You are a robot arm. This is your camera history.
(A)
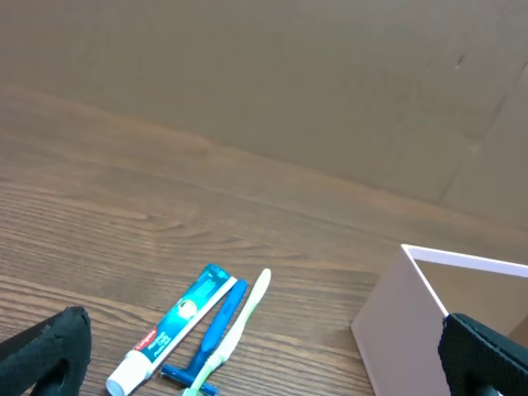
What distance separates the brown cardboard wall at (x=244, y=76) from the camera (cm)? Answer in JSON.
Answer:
{"value_cm": 54.9}
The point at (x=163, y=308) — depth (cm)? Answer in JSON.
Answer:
{"value_cm": 29.3}
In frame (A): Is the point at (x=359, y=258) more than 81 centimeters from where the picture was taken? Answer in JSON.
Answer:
{"value": false}
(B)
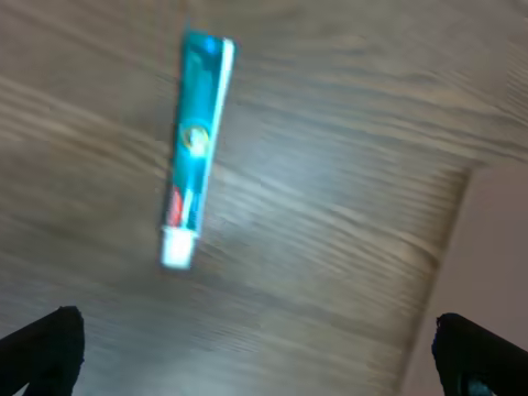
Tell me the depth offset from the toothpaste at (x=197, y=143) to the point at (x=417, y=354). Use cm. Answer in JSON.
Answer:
{"value_cm": 4.4}
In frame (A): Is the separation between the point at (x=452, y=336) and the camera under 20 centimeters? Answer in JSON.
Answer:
{"value": true}
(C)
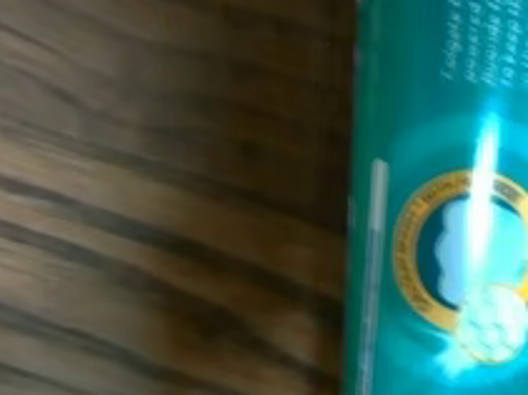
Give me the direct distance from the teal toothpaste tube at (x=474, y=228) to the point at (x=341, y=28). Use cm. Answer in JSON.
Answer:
{"value_cm": 3.0}
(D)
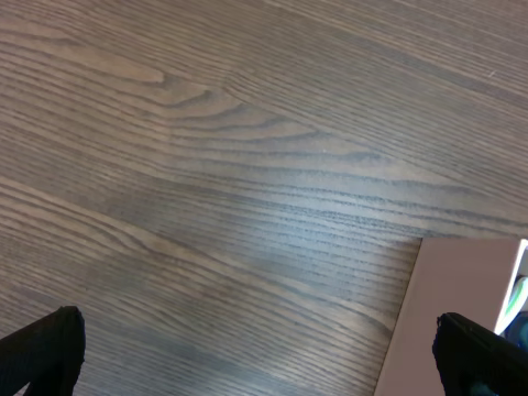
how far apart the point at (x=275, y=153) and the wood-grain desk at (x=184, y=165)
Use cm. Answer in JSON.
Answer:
{"value_cm": 7.1}
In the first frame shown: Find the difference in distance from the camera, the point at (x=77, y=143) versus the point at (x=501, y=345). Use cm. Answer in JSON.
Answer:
{"value_cm": 39.8}
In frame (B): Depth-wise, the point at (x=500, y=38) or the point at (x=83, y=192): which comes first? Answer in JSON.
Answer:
{"value": "point at (x=83, y=192)"}
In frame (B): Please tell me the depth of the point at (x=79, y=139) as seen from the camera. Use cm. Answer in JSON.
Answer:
{"value_cm": 21.4}
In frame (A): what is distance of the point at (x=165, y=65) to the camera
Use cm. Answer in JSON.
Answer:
{"value_cm": 54.3}
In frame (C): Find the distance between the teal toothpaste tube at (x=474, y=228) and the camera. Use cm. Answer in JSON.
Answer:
{"value_cm": 7.2}
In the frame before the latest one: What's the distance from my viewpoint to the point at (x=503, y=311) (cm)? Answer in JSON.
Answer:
{"value_cm": 7.2}
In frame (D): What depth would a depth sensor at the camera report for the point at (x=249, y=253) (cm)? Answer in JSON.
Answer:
{"value_cm": 27.5}
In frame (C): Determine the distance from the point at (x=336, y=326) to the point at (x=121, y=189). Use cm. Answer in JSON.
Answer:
{"value_cm": 2.9}
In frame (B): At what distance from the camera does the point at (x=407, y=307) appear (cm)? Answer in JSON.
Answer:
{"value_cm": 26.8}
